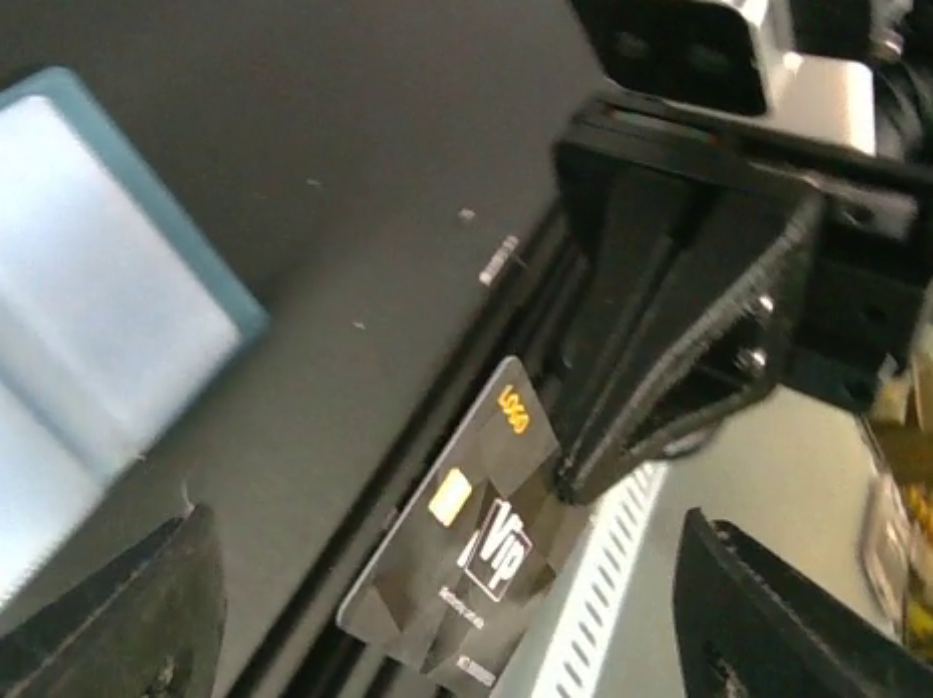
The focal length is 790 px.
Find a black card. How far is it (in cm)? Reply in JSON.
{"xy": [480, 540], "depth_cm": 15.0}
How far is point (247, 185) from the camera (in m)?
0.291
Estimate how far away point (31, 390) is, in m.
0.205
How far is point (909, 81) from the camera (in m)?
0.221
